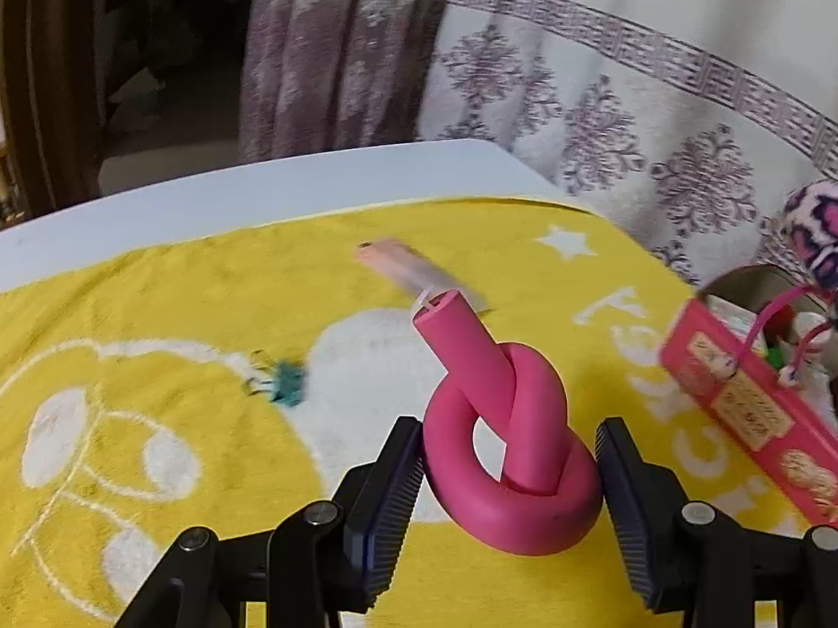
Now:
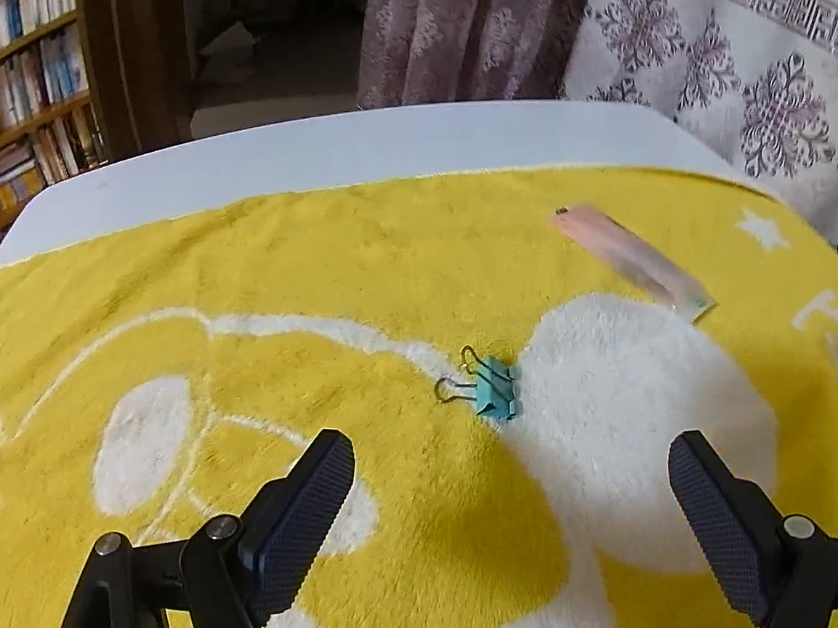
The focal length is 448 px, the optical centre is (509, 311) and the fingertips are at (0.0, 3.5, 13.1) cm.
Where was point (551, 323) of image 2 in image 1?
[333, 333]
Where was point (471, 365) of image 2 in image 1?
[266, 367]
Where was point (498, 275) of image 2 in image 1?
[304, 300]
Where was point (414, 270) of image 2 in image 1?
[244, 301]
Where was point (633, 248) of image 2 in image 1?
[418, 271]
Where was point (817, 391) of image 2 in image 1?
[592, 376]
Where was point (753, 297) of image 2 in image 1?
[538, 301]
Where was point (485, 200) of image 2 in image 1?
[307, 241]
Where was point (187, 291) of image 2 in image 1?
[85, 327]
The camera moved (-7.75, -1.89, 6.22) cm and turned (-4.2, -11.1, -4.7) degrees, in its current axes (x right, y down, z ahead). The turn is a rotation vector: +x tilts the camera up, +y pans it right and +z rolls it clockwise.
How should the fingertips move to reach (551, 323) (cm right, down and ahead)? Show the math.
Match in image 1: (333, 333)
Lens distortion: too large to triangulate
Depth ≈ 22.0 cm
Right of the camera = (x - centre x) · depth / focal length = (551 - 509) · 22.0 / 448 = 2.1 cm
Down from the camera = (y - centre y) · depth / focal length = (323 - 311) · 22.0 / 448 = 0.6 cm
Offset = (right, down, depth) - fingertips = (2.1, 0.6, 22.0) - (0.0, 3.5, 13.1) = (2.1, -2.9, 8.9) cm
Would closing now pinch that exact spot? no
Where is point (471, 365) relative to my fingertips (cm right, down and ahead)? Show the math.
Match in image 1: (266, 367)
Lens distortion: too large to triangulate
Depth ≈ 20.4 cm
Right of the camera = (x - centre x) · depth / focal length = (471 - 509) · 20.4 / 448 = -1.7 cm
Down from the camera = (y - centre y) · depth / focal length = (365 - 311) · 20.4 / 448 = 2.5 cm
Offset = (right, down, depth) - fingertips = (-1.7, 2.5, 20.4) - (0.0, 3.5, 13.1) = (-1.7, -1.0, 7.3) cm
Would closing now pinch that exact spot? no
